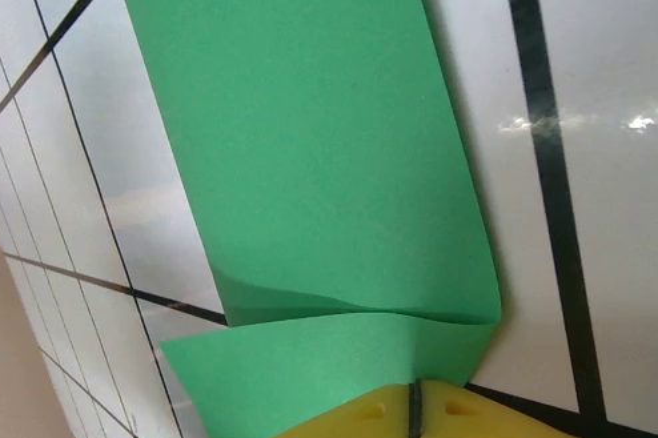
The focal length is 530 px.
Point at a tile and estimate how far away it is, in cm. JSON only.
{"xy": [101, 63], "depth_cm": 16.3}
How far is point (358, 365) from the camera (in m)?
0.103
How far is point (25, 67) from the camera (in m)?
0.232
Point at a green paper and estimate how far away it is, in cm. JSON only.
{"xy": [276, 5], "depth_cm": 9.2}
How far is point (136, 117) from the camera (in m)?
0.155
